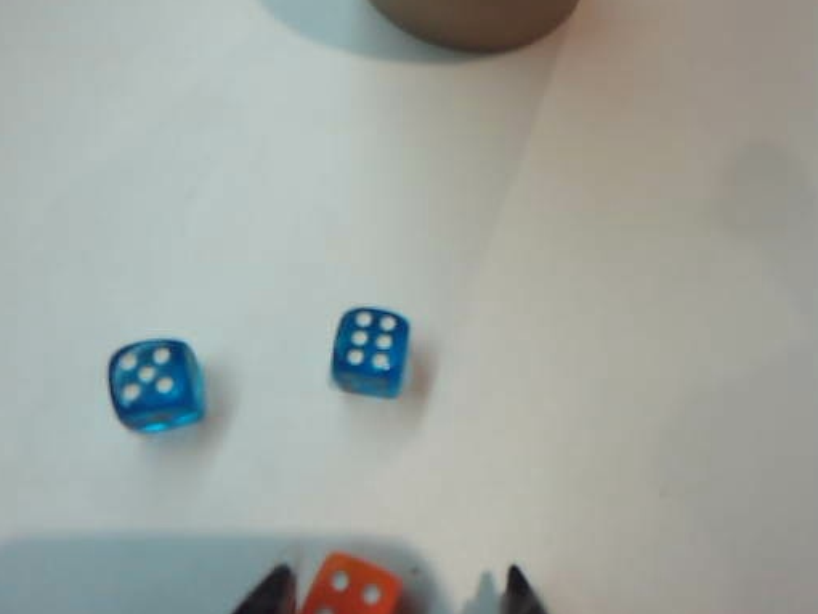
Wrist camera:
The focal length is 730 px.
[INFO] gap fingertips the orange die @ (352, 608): 11 mm
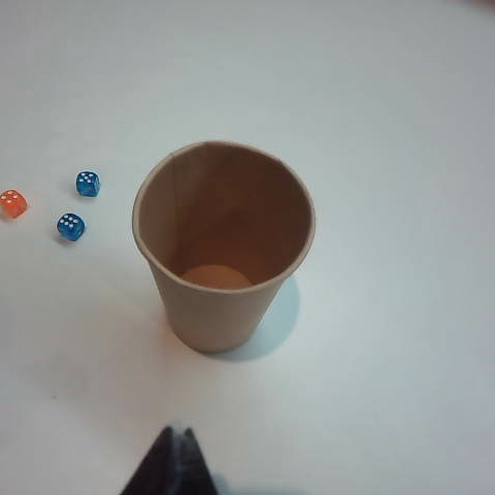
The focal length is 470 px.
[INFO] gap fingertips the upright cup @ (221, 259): 185 mm
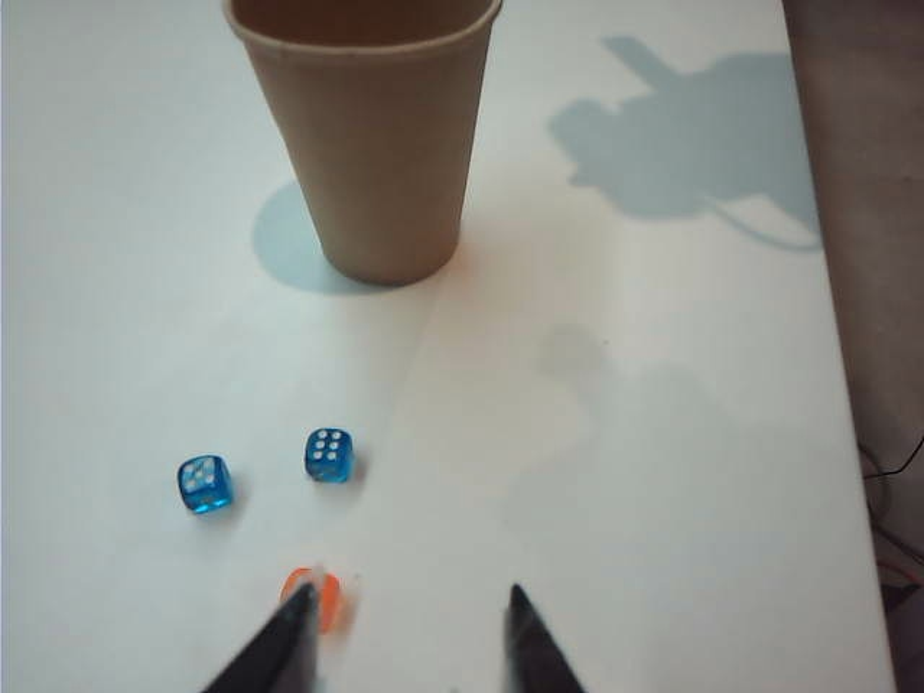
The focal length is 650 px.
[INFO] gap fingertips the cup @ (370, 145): 133 mm
